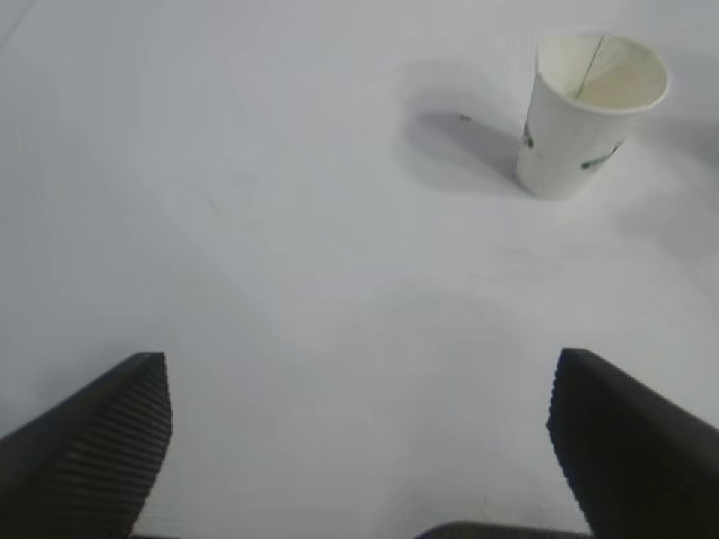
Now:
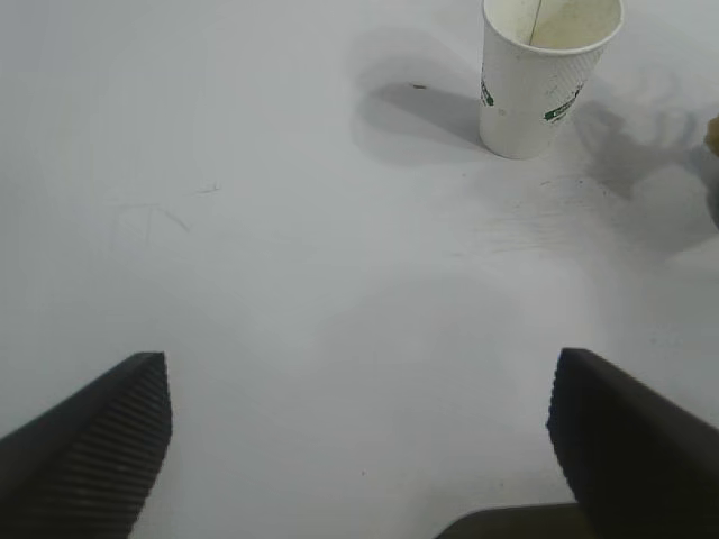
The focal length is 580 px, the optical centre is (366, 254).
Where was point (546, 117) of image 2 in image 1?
[582, 166]
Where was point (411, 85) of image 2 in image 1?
[458, 116]
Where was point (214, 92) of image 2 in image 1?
[273, 93]
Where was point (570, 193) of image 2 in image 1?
[592, 241]
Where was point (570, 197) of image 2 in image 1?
[592, 244]
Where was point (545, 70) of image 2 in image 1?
[587, 124]
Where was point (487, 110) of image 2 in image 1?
[525, 151]
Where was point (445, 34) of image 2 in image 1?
[498, 71]
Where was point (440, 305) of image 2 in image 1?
[454, 326]
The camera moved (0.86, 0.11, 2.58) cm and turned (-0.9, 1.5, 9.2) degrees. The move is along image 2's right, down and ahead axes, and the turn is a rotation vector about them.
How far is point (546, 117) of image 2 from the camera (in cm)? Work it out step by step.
Same point in image 1: (582, 166)
Lens distortion: small
Without the rotation = (582, 166) rotated by (0.9, -1.5, -9.2) degrees = (548, 125)
Disparity in y = 125 - 117 = 8 px, too small to triangulate
Depth ≈ 40.0 cm
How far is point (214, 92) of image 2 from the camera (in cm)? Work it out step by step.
Same point in image 1: (273, 93)
Lens distortion: small
Without the rotation = (273, 93) rotated by (0.9, -1.5, -9.2) degrees = (231, 101)
Disparity in x = 231 - 214 = 17 px
Pixels from centre = 231 - 366 = -135 px
Depth = (focal length × move right - pixels from centre × move ahead) / disparity = (580 × 0.86 - (-135) × 2.58) / 17 = (498.8 - (-348.3)) / 17 = 847.1 / 17 = 49.8 cm
